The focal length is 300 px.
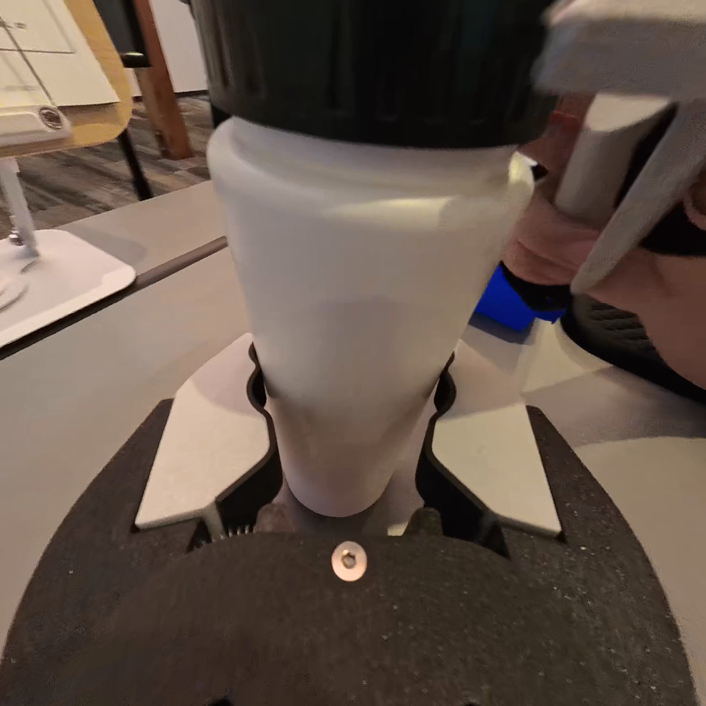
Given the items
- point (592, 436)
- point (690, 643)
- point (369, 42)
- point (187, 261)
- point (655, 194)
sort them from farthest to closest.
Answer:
point (187, 261), point (592, 436), point (690, 643), point (655, 194), point (369, 42)

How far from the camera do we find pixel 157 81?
211.5 cm

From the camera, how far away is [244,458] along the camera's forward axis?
7.1 centimetres

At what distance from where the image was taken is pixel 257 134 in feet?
0.16

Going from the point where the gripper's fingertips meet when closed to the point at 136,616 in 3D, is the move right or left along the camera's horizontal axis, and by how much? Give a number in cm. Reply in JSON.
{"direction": "left", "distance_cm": 3.0}

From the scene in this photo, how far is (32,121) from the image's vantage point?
0.19m

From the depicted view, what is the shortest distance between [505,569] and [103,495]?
3.09 inches

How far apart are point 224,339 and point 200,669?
0.833ft

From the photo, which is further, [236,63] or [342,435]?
[342,435]

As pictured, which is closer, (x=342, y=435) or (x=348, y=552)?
(x=348, y=552)

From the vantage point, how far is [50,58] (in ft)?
0.65

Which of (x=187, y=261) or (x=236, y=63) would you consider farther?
(x=187, y=261)

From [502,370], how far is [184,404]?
271mm

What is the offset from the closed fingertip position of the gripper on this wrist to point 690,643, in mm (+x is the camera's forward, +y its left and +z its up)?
(15, -182, -164)

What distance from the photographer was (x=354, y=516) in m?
0.18

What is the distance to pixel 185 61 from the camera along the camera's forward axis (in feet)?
12.22

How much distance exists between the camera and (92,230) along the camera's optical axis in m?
0.36

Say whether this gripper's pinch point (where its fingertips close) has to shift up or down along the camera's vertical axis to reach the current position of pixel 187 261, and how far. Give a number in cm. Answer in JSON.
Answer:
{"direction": "up", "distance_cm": 9.7}

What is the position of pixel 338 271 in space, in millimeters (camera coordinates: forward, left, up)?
(54, 3, 15)

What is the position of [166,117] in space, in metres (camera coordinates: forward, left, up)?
(2.266, 1.428, 1.799)

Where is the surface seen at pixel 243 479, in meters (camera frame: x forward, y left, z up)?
(0.065, 0.024, -0.028)

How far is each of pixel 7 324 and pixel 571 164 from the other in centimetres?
39.2

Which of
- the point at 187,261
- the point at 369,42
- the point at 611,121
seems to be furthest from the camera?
the point at 187,261

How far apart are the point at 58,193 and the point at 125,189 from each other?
1.232ft

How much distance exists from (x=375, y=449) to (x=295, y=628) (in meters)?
0.07

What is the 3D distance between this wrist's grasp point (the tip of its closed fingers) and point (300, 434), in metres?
0.06

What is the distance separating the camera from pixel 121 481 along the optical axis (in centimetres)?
6.4
